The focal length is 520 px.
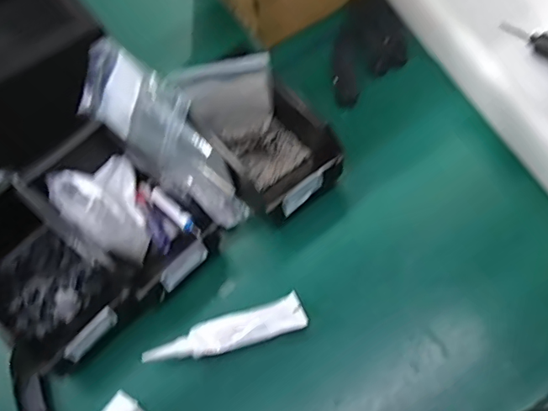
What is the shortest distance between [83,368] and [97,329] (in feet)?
0.199

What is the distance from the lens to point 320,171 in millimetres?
539

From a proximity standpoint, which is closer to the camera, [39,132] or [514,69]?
[514,69]

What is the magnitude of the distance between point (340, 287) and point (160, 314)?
0.198 m

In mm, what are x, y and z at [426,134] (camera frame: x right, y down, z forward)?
(181, -80, 611)

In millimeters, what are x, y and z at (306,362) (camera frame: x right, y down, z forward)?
(32, 150, 481)

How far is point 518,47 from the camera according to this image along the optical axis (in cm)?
61.0

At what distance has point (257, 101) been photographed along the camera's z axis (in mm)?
595

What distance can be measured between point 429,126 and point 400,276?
19.9 centimetres

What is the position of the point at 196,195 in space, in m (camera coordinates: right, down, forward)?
(-0.077, -0.008, 0.545)

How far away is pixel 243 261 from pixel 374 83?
28.1cm

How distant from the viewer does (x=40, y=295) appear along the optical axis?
552mm

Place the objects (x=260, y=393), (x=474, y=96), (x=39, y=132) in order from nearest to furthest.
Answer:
(x=260, y=393) < (x=474, y=96) < (x=39, y=132)

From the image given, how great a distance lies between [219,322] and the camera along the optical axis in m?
0.501

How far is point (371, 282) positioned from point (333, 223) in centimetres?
8.5

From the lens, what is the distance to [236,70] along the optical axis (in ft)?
1.777

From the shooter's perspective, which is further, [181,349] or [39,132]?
[39,132]

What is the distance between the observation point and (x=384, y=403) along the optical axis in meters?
0.452

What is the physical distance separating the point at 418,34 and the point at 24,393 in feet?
1.954

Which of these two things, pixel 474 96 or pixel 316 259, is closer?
pixel 316 259

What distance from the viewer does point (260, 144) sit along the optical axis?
0.626 metres

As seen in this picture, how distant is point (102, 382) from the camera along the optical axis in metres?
0.519

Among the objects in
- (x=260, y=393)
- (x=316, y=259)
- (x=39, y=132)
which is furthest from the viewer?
(x=39, y=132)
